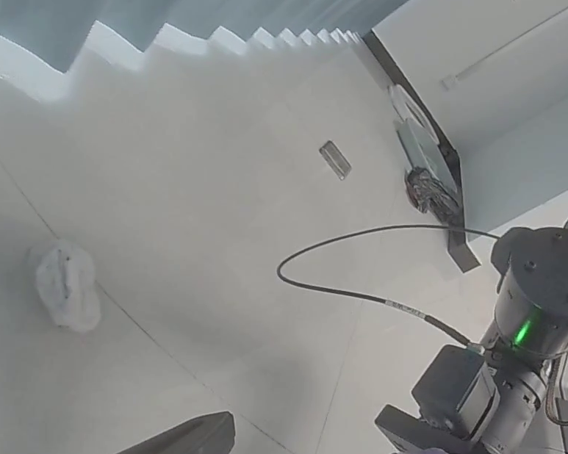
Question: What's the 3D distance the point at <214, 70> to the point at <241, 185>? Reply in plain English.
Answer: They're about 32.4 centimeters apart.

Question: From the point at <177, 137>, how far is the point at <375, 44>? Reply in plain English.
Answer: My estimate is 188.0 centimeters.

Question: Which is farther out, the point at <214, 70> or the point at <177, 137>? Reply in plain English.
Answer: The more distant is the point at <214, 70>.

